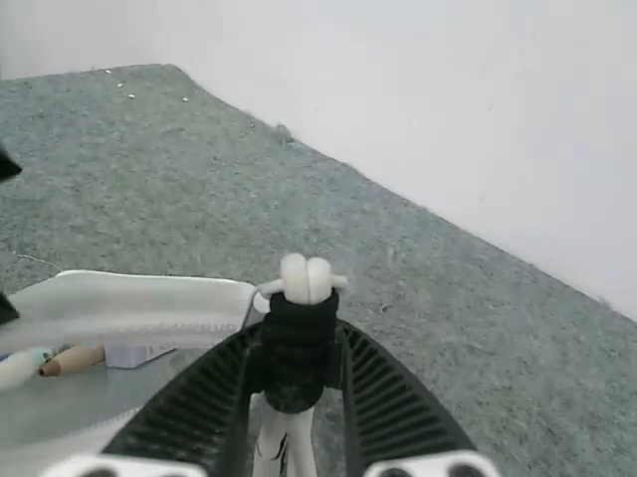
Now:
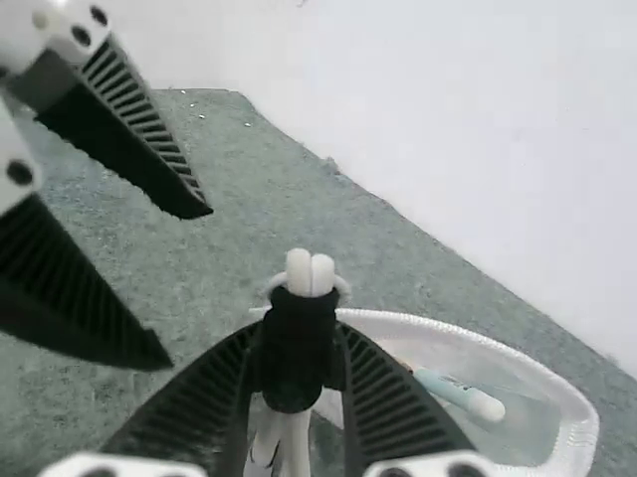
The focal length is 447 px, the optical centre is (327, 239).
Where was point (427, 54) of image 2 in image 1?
out of view
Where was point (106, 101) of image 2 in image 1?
moved
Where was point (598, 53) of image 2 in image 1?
out of view
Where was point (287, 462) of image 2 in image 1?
moved
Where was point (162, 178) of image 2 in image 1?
moved
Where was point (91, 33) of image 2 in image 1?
out of view
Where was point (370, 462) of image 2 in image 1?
on the gripper
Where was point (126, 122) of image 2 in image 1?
moved
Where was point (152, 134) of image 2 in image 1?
moved
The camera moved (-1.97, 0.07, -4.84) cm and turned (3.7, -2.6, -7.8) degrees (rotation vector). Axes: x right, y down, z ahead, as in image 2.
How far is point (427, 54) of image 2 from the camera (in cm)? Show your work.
Match in image 1: out of view, so can't triangulate
Depth by eye ≈ 50.4 cm
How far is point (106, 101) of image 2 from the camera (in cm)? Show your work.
Match in image 1: it moved, so can't triangulate
Depth by eye ≈ 12.7 cm
